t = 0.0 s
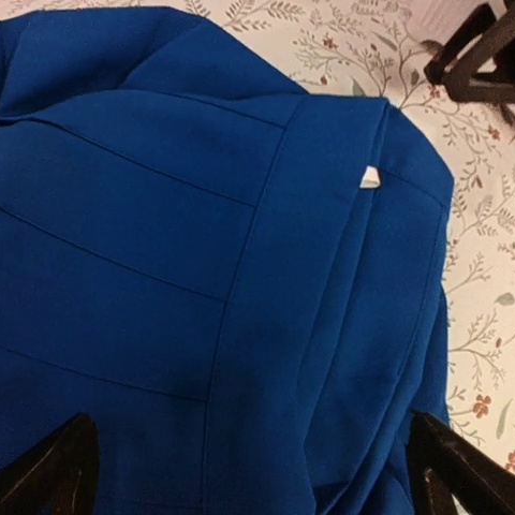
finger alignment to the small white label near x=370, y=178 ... Right by 5.6 centimeters; up by 4.7 centimeters
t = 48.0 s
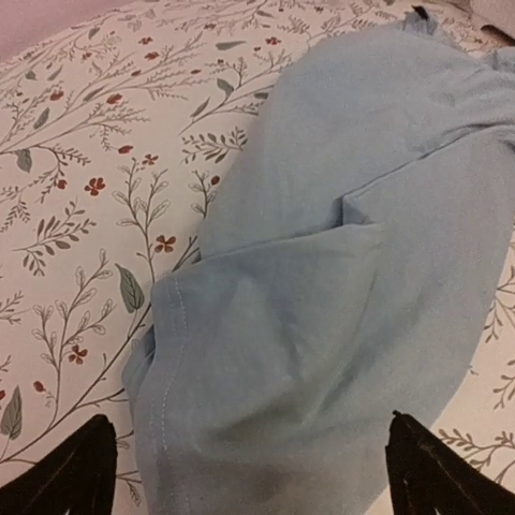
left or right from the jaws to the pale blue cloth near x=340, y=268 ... Right
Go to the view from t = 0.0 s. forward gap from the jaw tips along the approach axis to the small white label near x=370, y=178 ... 10.4 centimeters
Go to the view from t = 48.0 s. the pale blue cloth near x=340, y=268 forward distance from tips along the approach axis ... 8.3 centimeters
